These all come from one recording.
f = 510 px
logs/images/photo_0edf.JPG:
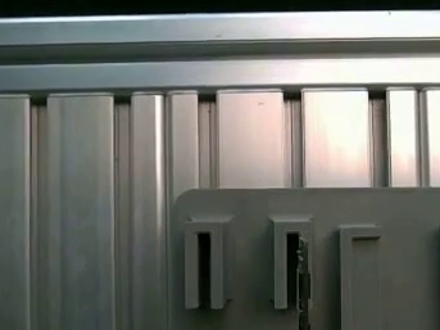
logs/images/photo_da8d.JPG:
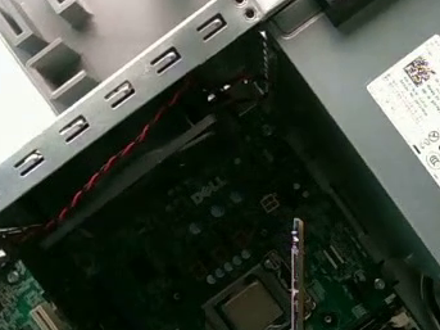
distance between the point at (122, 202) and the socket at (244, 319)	11.5 centimetres
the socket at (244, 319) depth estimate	34.0 centimetres
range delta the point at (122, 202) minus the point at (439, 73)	14.9 centimetres
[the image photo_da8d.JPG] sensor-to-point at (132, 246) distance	35.6 centimetres
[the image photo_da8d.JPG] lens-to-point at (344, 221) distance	34.5 centimetres
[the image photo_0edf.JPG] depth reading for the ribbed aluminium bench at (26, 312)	23.7 centimetres
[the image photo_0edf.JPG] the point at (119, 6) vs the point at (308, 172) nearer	the point at (308, 172)
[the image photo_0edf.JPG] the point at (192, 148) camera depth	23.8 centimetres
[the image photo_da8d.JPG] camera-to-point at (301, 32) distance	21.2 centimetres
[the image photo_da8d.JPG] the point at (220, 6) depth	20.2 centimetres
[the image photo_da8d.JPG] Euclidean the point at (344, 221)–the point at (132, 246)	14.8 centimetres
